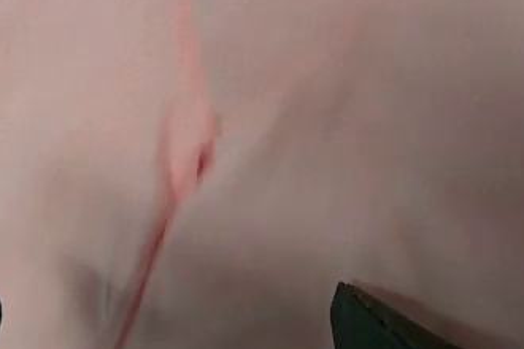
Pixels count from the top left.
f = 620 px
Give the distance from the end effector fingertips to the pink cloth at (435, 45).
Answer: The pink cloth at (435, 45) is 3.3 in away.
